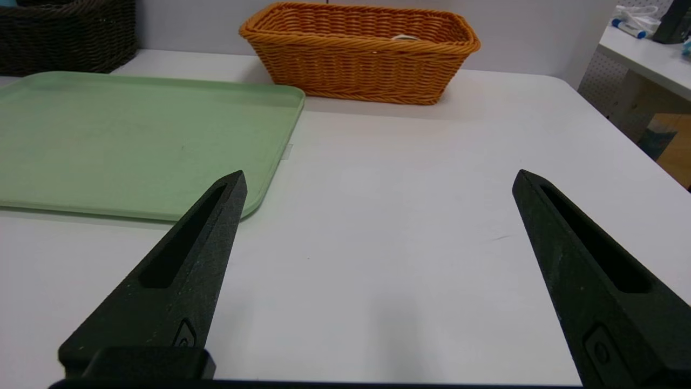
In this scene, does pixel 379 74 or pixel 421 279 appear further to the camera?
pixel 379 74

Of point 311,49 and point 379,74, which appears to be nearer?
point 311,49

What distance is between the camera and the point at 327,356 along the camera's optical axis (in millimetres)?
199

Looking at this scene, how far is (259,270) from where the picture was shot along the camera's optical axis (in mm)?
245

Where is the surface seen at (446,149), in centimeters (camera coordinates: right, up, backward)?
(10.7, 5.2, -38.4)

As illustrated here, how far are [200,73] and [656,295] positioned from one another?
58.2 centimetres

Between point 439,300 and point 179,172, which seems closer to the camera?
point 439,300

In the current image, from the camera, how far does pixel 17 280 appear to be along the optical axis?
231mm

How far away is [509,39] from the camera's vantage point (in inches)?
22.24

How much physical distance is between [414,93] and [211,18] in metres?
0.38

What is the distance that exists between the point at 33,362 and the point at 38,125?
311mm

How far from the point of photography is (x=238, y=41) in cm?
60.1

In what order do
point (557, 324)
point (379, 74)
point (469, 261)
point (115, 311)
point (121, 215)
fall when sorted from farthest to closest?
1. point (379, 74)
2. point (121, 215)
3. point (469, 261)
4. point (557, 324)
5. point (115, 311)

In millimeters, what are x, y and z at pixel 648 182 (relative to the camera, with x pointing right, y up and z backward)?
(302, 14, -350)

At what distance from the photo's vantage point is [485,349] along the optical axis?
0.21m

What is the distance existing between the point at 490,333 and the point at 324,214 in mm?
151

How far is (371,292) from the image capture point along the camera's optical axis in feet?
0.77

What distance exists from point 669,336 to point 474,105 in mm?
457

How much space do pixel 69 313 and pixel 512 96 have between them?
0.55 meters

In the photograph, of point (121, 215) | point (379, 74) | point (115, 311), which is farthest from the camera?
point (379, 74)

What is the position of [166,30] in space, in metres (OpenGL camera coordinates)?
(-0.313, 0.286, -0.597)

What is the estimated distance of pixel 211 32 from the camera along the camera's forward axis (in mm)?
595

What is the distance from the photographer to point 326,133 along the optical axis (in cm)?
40.2
